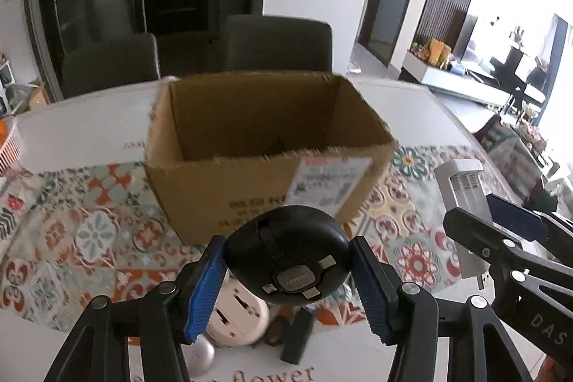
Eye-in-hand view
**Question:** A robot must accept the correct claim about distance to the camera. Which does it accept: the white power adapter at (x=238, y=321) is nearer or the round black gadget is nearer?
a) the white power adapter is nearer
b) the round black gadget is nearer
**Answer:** b)

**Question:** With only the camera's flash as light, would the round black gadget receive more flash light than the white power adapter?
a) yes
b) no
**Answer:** a)

